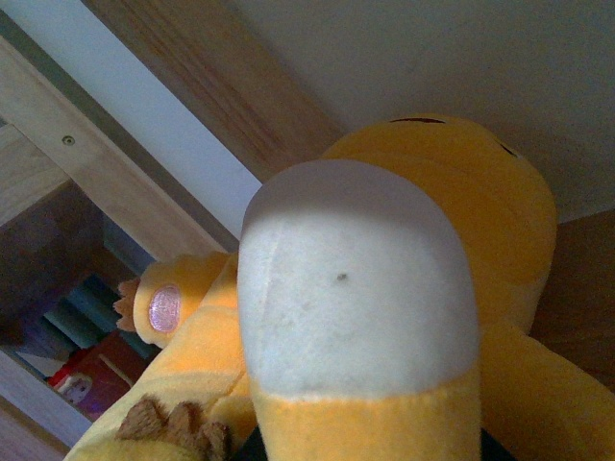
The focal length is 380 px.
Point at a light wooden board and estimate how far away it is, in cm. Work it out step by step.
Location: (110, 178)
Edge pixels: (74, 181), (111, 142)
Apparent size = sqrt((111 - 74)^2 + (181 - 142)^2) = 54 px
Real size: about 6.0 cm
Distance from the camera = focal length * real size / apparent size = 380 * 6.0 / 54 = 42.2 cm
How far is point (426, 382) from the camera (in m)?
0.069
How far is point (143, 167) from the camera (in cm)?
45.9
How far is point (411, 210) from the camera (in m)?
0.083
